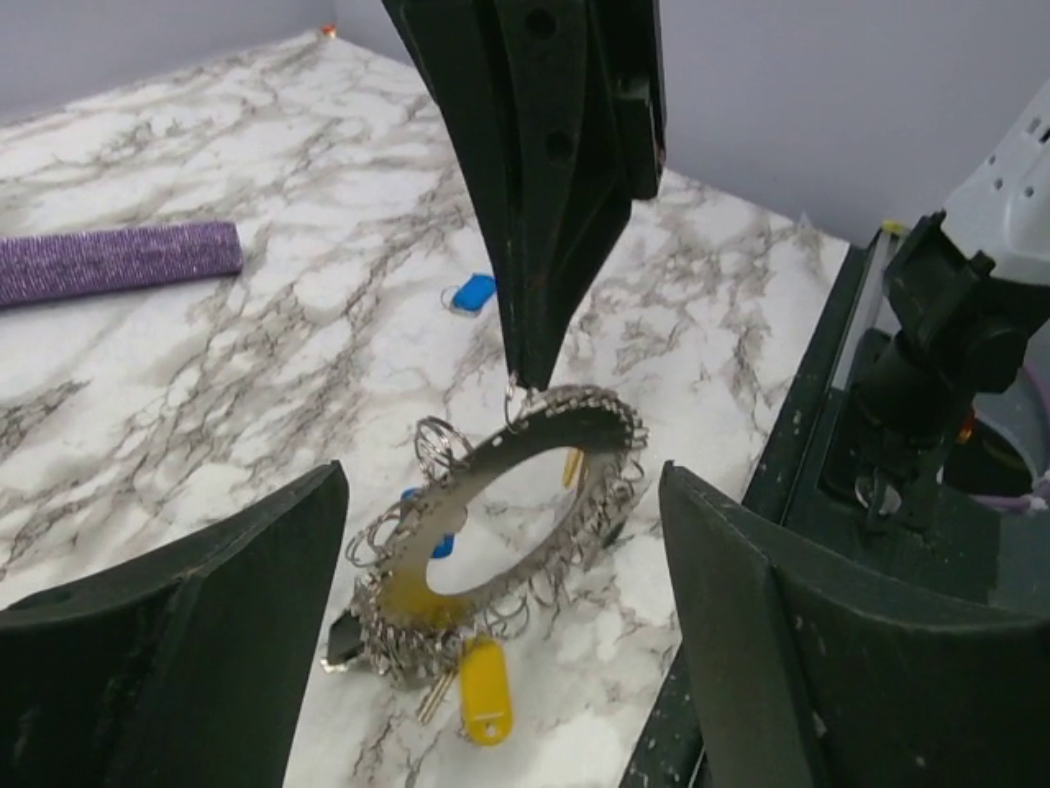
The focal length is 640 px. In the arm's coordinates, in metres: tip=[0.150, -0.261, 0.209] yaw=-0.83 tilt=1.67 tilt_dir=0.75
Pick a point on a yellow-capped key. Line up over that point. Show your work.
Yellow-capped key: pixel (483, 668)
Spot straight below the gripper: (455, 754)
Gap right in the picture ≈ 0.010 m
Gap up in the picture ≈ 0.036 m
Picture right, in the arm's axes = (cos(yaw), sin(yaw)) = (cos(-0.83), sin(-0.83)) = (0.675, -0.738)
Picture up, in the arm's axes = (-sin(yaw), cos(yaw)) = (0.738, 0.675)
Move = gap right × picture right + gap up × picture up = 0.010 × (0.675, -0.738) + 0.036 × (0.738, 0.675) = (0.033, 0.017) m
Goal = tip + move = (0.150, -0.261) + (0.033, 0.017) = (0.183, -0.244) m
Length of the move = √(0.033² + 0.017²) = 0.037 m
Lined up before the move (within 0.02 m)? 0.037 ≥ 0.02, so no
